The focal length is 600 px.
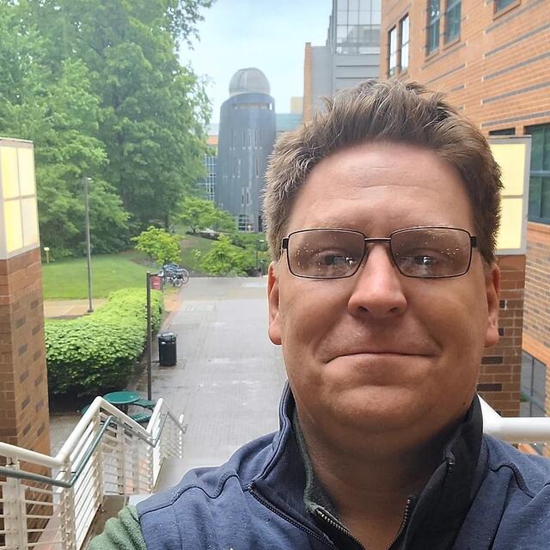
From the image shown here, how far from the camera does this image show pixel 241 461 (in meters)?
1.10

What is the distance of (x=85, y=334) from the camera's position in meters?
11.1

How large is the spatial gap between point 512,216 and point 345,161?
3183mm

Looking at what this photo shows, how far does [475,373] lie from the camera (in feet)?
3.18

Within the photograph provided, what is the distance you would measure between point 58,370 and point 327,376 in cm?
1056

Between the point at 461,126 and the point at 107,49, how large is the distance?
30003 millimetres

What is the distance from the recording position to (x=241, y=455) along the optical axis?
1.12 m

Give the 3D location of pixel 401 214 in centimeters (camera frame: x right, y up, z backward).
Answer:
(21, 10, -98)

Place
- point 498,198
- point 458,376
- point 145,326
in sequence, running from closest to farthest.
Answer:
point 458,376
point 498,198
point 145,326

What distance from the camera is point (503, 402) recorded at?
3998 millimetres

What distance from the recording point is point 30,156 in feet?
16.5

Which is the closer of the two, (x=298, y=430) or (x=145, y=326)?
(x=298, y=430)

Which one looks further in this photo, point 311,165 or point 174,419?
point 174,419

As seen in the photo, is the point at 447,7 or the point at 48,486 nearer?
the point at 48,486

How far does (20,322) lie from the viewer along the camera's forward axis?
481cm

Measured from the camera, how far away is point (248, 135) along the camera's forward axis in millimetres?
38562

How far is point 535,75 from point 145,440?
542 centimetres

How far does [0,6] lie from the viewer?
24.3m

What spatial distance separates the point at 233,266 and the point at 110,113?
9.32 meters

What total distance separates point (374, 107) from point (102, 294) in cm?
2157

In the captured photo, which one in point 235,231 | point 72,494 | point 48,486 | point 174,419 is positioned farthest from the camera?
point 235,231

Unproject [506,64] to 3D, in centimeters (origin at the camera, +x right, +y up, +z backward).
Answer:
(276, 250, -712)

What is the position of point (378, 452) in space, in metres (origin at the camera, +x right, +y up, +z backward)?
(0.17, -0.28, -0.95)
